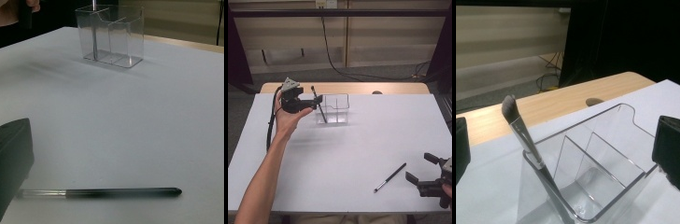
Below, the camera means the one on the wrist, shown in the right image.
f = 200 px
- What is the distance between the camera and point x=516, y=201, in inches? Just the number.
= 8.0
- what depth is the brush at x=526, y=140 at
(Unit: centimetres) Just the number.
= 12.2
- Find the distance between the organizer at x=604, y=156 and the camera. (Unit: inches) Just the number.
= 7.6
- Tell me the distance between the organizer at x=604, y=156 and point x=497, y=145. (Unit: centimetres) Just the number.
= 14.1
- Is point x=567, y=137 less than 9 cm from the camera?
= nope
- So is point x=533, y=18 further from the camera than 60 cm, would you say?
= yep
